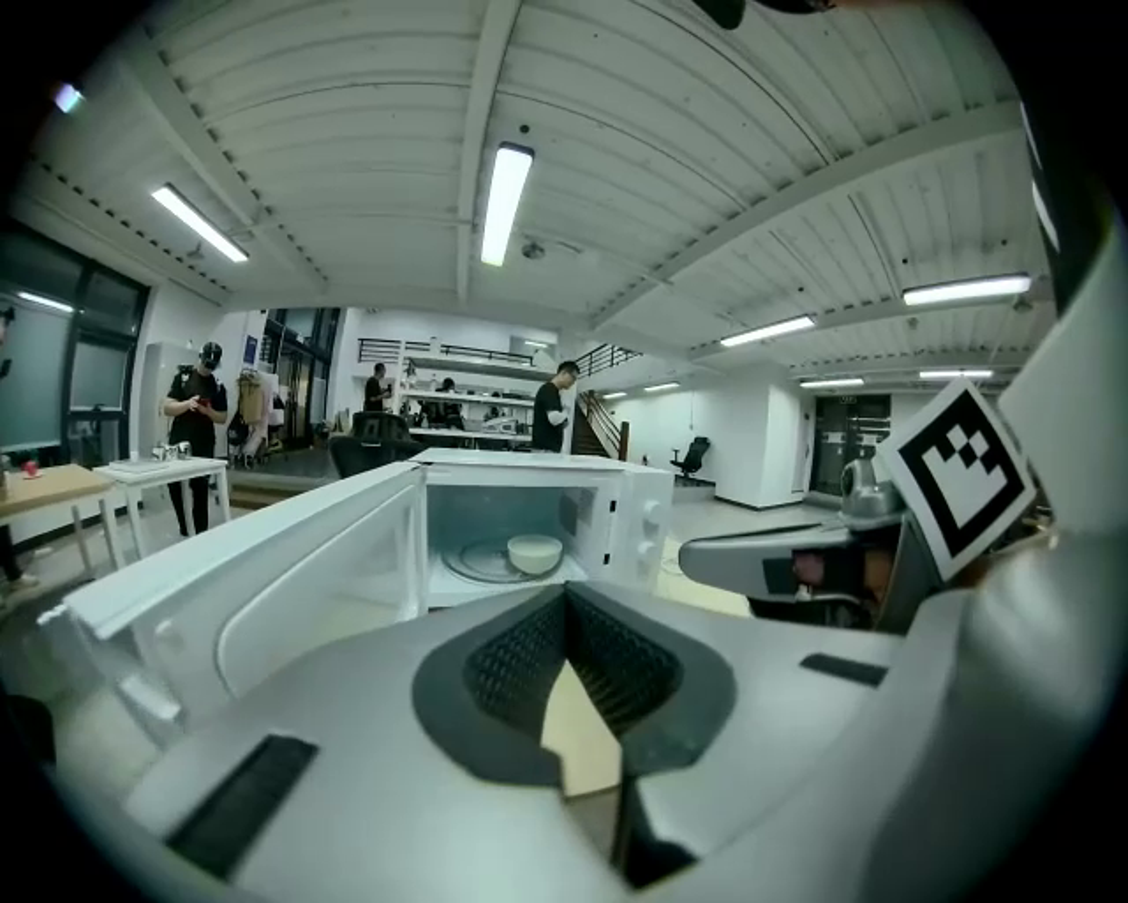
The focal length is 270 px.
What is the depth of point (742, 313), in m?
3.006
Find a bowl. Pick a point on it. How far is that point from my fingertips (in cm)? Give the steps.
Where the fingertips would meet: pixel (581, 574), depth ≈ 11.0 cm
Bowl: pixel (533, 554), depth ≈ 46.8 cm
Ahead = object depth − fingertip depth = 46.8 − 11.0 = 35.8 cm
Right of the fingertips ≈ -6.2 cm
Down from the fingertips ≈ 13.6 cm
Distance = √(ahead² + right² + down²) = √(35.8² + (-6.2)² + 13.6²) = 38.8 cm
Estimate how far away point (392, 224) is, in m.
1.805
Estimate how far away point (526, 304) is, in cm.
358.0
